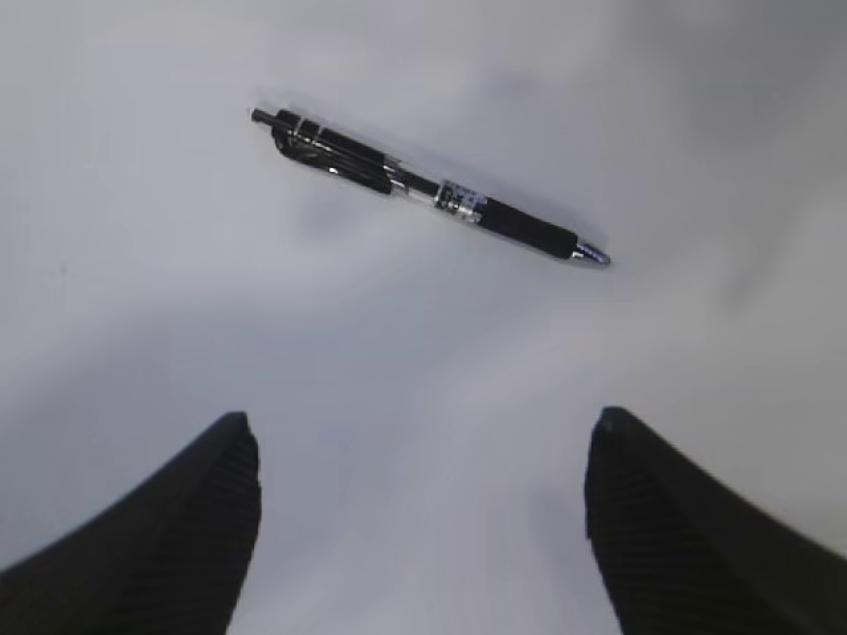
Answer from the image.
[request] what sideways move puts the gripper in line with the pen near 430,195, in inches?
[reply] right: 0.3
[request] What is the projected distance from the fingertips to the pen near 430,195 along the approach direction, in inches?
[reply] 5.5
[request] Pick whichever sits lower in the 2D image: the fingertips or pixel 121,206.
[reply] the fingertips
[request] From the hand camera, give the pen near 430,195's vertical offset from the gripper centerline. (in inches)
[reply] up: 0.2
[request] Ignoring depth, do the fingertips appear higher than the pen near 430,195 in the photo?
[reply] no
